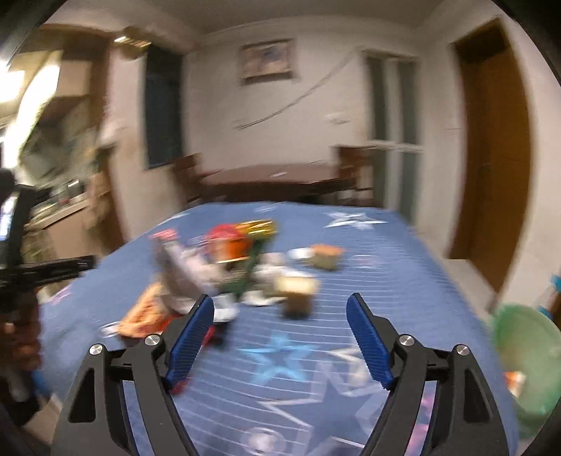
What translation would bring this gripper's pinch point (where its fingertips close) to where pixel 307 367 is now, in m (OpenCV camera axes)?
(0.026, 0.090, 0.056)

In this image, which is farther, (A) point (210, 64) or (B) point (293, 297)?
(A) point (210, 64)

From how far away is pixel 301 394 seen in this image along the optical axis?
0.512 ft

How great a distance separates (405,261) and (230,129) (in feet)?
7.776

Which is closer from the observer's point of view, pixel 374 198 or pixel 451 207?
pixel 451 207

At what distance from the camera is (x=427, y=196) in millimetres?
2057

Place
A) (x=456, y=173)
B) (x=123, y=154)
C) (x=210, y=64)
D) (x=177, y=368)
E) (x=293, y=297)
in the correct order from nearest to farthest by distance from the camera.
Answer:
1. (x=177, y=368)
2. (x=293, y=297)
3. (x=123, y=154)
4. (x=456, y=173)
5. (x=210, y=64)

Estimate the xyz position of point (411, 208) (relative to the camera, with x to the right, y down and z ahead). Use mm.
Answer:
(1574, -368, 2234)

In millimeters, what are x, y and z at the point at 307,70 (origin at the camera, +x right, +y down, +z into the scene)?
(287, -1781, 1759)

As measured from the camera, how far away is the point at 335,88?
5.919 feet

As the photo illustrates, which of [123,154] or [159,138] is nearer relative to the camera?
[123,154]

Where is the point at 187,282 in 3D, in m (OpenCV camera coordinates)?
(-0.101, 0.048, 0.217)

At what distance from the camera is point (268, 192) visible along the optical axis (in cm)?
118.0

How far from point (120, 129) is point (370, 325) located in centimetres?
179.9

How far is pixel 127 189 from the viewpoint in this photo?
1301 mm

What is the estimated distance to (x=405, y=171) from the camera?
6.835 feet

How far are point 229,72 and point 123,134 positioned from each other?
4.797 ft

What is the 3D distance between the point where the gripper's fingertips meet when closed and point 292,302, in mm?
119

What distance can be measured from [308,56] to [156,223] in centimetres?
229.6

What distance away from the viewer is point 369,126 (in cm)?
191.3

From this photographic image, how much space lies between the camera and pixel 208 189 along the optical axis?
1249 mm

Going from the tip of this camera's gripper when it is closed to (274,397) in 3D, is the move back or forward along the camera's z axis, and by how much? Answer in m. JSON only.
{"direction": "forward", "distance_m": 0.026}

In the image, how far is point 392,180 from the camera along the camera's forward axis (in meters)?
2.166

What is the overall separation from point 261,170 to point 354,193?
3.672 ft

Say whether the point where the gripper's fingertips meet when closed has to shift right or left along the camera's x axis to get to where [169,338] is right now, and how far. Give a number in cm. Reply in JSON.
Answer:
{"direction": "left", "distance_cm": 4.6}

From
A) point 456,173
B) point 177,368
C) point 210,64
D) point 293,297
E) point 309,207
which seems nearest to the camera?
point 177,368

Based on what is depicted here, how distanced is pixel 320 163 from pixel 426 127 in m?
1.355
